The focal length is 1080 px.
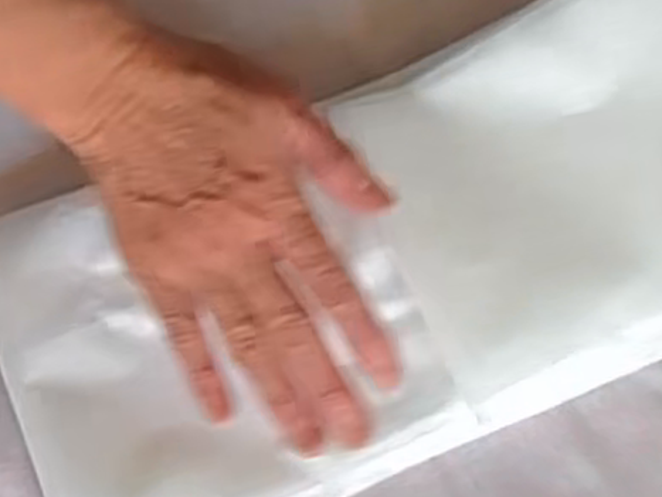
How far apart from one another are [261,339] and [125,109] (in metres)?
0.10

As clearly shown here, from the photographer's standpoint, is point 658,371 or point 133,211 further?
point 658,371

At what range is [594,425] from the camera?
46.3 centimetres

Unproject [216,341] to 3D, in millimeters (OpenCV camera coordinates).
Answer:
(-45, 36, 427)

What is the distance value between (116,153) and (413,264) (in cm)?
13.0

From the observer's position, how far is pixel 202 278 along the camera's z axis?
42.0cm

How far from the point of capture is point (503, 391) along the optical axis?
438mm

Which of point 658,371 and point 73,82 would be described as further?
point 658,371

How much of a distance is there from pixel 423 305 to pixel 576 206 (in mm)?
77

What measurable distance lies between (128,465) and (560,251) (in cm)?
19.7

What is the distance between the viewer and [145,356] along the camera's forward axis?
45.8 centimetres

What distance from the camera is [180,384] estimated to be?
456mm

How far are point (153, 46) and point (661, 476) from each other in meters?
0.27

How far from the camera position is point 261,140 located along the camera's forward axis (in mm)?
411

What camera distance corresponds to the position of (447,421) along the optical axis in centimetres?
44.3

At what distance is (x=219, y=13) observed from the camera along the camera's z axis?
0.51 m

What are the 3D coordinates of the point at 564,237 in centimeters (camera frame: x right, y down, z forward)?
(9.8, -0.5, 45.1)

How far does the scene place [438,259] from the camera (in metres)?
0.46

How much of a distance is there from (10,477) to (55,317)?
0.222 feet

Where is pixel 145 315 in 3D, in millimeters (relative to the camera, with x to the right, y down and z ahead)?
(-79, 28, 463)
